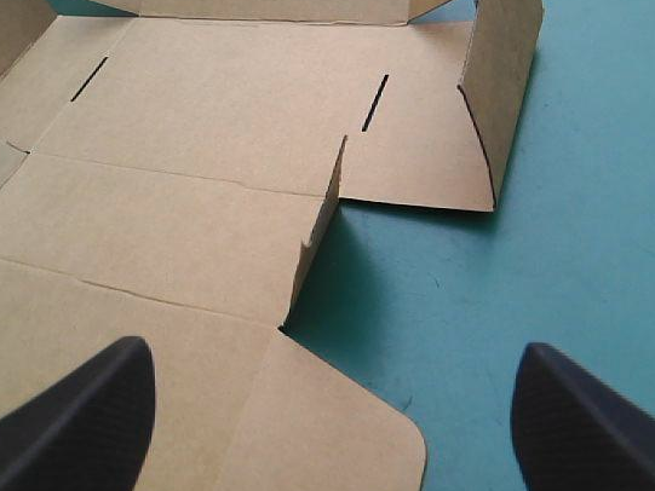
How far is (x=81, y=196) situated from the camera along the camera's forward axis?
44.6 centimetres

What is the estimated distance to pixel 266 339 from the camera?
0.35 meters

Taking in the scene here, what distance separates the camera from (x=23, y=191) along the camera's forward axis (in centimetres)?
46.1

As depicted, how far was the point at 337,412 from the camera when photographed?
31.5 cm

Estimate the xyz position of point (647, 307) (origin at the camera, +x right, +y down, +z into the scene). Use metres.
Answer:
(0.163, 0.032, 0.310)

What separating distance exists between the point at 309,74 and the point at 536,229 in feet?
0.72

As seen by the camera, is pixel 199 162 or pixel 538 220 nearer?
pixel 538 220

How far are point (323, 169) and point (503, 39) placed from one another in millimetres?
143

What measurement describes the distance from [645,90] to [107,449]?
40.0 cm

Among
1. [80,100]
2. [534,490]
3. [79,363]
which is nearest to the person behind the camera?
[534,490]

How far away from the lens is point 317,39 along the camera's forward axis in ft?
1.60

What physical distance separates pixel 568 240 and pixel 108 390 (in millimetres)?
297

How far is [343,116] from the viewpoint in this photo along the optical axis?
1.427ft

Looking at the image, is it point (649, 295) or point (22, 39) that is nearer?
point (649, 295)

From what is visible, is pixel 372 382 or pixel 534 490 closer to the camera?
pixel 534 490

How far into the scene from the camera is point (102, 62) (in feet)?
1.75

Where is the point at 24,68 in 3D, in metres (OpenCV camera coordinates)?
(-0.279, -0.164, 0.551)

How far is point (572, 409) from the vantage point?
0.10m

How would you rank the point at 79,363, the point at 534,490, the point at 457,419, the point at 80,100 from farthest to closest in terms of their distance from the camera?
1. the point at 80,100
2. the point at 79,363
3. the point at 457,419
4. the point at 534,490

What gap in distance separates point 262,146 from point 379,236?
12.3 cm

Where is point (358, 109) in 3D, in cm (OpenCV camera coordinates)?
(2.3, -10.0, 43.5)

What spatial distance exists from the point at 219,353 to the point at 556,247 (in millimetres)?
202

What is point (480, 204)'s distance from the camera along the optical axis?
1.204 feet
